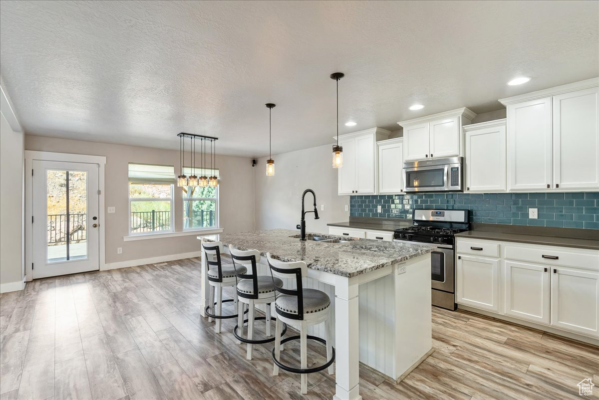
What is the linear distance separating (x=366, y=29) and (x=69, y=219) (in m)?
5.57

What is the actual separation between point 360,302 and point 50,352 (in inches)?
108

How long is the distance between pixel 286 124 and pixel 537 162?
2936 mm

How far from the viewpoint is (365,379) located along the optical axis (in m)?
2.06

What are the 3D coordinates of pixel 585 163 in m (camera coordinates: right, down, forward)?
(2.66, -0.34, 2.62)

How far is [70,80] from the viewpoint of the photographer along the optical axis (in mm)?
2508

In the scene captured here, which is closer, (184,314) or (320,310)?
(320,310)

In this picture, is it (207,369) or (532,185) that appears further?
(532,185)

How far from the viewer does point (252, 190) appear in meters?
7.34

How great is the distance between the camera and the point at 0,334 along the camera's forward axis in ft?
9.16

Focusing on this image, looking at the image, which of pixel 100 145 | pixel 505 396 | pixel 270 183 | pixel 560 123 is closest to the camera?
pixel 505 396

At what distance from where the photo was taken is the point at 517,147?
3.00 meters

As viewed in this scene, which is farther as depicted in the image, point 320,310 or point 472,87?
point 472,87

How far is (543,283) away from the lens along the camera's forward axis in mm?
2709

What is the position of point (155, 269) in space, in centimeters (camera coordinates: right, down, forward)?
(-272, 131, 533)

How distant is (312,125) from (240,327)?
9.20 ft

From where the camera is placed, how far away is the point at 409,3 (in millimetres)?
1576

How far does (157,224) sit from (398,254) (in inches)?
209

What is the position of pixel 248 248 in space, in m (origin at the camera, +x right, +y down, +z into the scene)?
(-0.45, 0.43, 2.50)

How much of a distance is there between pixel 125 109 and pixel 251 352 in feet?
9.86

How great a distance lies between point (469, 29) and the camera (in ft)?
5.90

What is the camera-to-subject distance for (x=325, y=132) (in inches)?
178

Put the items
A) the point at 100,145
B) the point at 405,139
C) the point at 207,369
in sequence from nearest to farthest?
1. the point at 207,369
2. the point at 405,139
3. the point at 100,145
